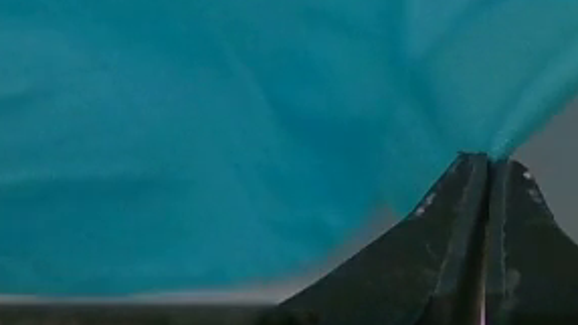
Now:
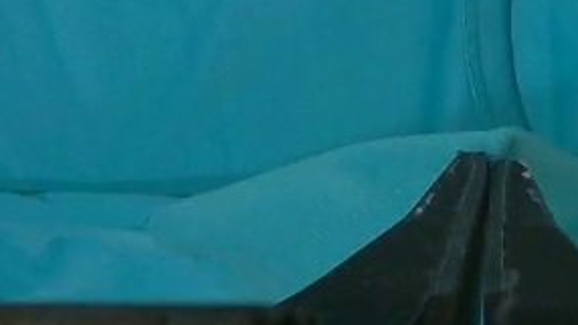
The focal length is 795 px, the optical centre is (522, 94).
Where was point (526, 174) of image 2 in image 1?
on the gripper
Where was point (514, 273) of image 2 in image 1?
on the gripper
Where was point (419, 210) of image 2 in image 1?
on the gripper
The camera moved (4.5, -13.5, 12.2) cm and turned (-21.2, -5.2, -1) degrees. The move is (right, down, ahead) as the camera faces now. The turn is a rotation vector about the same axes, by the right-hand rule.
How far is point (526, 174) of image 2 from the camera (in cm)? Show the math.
In image 1: it moves with the camera, so can't triangulate
Estimated depth ~ 13.6 cm
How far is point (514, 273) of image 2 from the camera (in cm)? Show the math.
In image 1: it moves with the camera, so can't triangulate
Estimated depth ~ 9.2 cm
